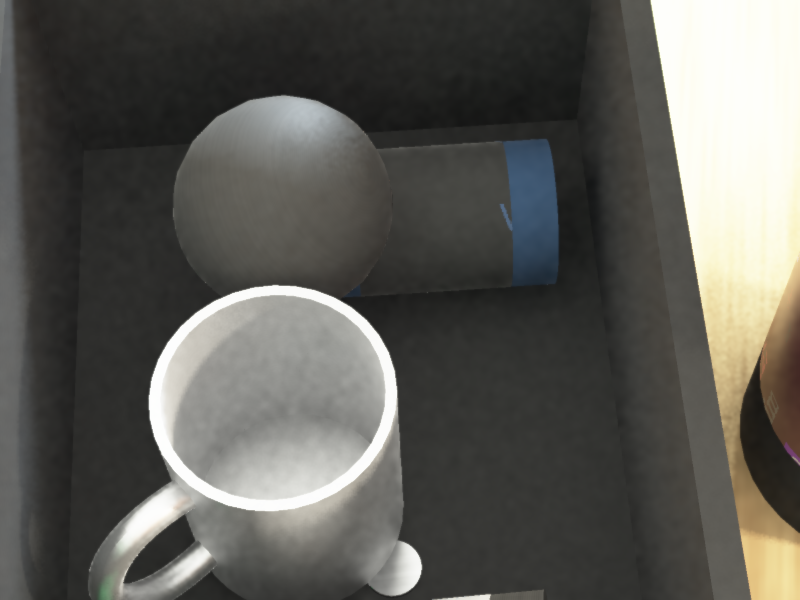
Operator: Is the mug at (269, 434) nearer the camera than the ball at (282, 199), or is it the reverse? Tell me briefly.
Robot: The closer one is the ball.
Operator: Next, the distance between the spot at pixel (368, 314) and the spot at pixel (393, 494). I need it in centimetres. Tell me briefly.
Robot: 9 cm or so.
Operator: Looking at this photo, what's the depth of the spot at pixel (732, 45)? I need it in centimetres. Tell me briefly.
Robot: I'd say 62 cm.
Operator: Could you estimate how far the coin at (398, 572) is from the camera? I need it in centimetres. Tell me briefly.
Robot: About 52 cm from the camera.
